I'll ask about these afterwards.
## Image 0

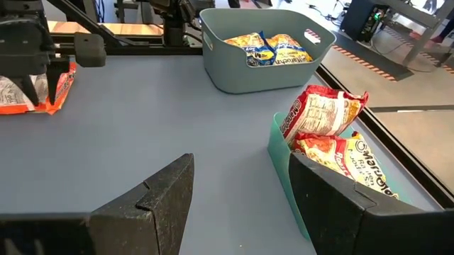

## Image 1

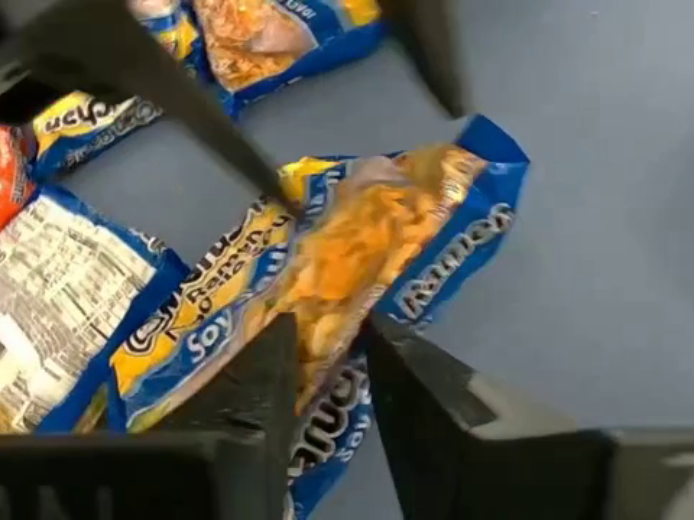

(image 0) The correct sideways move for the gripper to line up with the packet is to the right.
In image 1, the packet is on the left.
